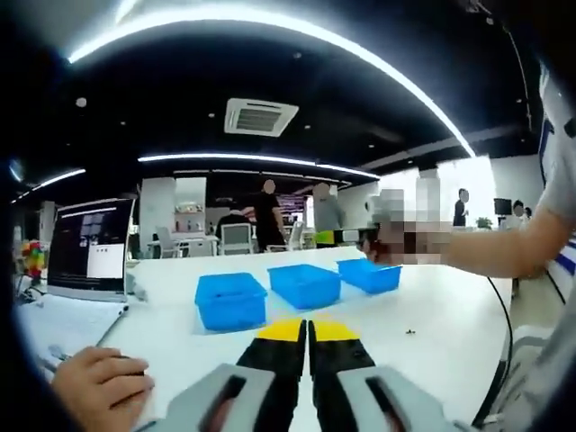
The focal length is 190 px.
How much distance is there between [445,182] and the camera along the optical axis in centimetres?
357.9

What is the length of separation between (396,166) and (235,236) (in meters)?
4.360

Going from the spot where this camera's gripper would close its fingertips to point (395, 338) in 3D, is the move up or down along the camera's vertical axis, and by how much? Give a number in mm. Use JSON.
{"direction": "down", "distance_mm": 98}

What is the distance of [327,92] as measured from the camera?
1.908 m

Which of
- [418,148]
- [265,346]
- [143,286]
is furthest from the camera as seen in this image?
[418,148]

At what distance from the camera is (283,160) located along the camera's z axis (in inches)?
156.52

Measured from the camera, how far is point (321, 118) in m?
2.539

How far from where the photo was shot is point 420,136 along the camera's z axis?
9.247ft

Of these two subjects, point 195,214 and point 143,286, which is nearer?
point 143,286

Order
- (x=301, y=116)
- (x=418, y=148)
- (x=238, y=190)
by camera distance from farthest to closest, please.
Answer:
(x=238, y=190)
(x=418, y=148)
(x=301, y=116)

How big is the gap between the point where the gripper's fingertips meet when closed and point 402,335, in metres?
0.204

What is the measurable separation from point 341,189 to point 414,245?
5382 mm

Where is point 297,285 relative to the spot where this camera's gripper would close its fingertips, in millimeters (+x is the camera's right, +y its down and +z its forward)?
(-4, 46, 222)

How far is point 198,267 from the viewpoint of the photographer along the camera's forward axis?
72.0cm

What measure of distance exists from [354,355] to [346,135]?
365.8 cm

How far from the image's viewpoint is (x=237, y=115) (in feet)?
6.847

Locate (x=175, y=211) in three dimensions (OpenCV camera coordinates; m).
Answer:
(-2.596, -0.459, 3.278)

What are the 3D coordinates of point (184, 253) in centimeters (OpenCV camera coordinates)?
(-205.8, 34.0, 291.0)

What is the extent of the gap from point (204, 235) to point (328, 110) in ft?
10.742

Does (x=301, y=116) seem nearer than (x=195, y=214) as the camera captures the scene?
Yes

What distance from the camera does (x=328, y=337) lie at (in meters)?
0.087

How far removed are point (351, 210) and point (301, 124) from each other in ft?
10.074

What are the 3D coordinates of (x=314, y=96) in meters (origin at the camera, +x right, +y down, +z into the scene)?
(0.178, -1.795, 2.002)

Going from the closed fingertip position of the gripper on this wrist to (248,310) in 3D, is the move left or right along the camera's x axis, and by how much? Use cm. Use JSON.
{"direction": "left", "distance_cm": 8.2}

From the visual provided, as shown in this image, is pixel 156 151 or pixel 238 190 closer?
pixel 156 151

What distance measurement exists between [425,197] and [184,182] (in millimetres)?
5811

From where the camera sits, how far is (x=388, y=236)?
0.317 metres
